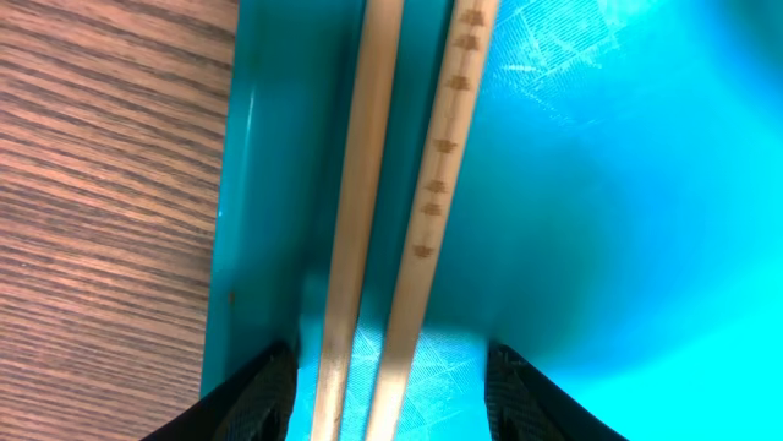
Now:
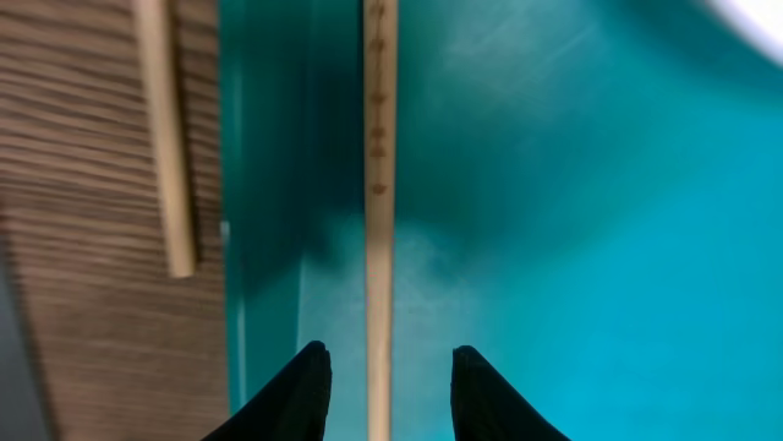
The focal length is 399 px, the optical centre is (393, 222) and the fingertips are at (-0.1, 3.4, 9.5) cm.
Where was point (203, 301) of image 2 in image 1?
[177, 340]
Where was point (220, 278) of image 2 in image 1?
[202, 317]
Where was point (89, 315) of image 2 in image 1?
[47, 339]
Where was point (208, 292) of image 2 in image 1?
[185, 330]
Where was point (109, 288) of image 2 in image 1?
[73, 316]
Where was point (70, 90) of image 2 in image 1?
[48, 85]
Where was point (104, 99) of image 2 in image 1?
[84, 99]
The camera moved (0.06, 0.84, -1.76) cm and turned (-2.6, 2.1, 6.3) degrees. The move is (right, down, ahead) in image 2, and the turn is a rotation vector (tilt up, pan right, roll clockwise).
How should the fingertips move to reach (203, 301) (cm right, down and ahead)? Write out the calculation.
Same point in image 1: (177, 340)
Lens distortion: small
With the camera's turn undone = (177, 340) rotated by (2.6, -2.1, -6.3) degrees = (174, 347)
Shift in y = 347 - 301 = 46 px
Pixels from centre = 347 - 222 = 125 px
Depth = (focal length * move down - pixels from centre * move ahead) / shift = (399 * 0.84 - 125 * (-1.76)) / 46 = (335.16 - (-220)) / 46 = 555.16 / 46 = 12.1 cm
Right of the camera = (x - centre x) * depth / focal length = (203 - 393) * 12.1 / 399 = -5.8 cm
Down from the camera = (y - centre y) * depth / focal length = (301 - 222) * 12.1 / 399 = 2.4 cm
Offset = (right, down, depth) - fingertips = (-5.8, 2.4, 12.1) - (-0.1, 3.4, 9.5) = (-5.7, -1.0, 2.6) cm
Between the fingers? no
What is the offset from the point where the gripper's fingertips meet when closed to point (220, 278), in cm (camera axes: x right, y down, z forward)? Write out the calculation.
Same point in image 1: (202, 317)
Lens distortion: small
With the camera's turn undone = (202, 317) rotated by (2.6, -2.1, -6.3) degrees = (197, 321)
Shift in y = 321 - 278 = 43 px
Pixels from centre = 321 - 222 = 99 px
Depth = (focal length * move down - pixels from centre * move ahead) / shift = (399 * 0.84 - 99 * (-1.76)) / 43 = (335.16 - (-174.24)) / 43 = 509.4 / 43 = 11.8 cm
Right of the camera = (x - centre x) * depth / focal length = (220 - 393) * 11.8 / 399 = -5.1 cm
Down from the camera = (y - centre y) * depth / focal length = (278 - 222) * 11.8 / 399 = 1.7 cm
Offset = (right, down, depth) - fingertips = (-5.1, 1.7, 11.8) - (-0.1, 3.4, 9.5) = (-5.0, -1.7, 2.3) cm
Between the fingers? no
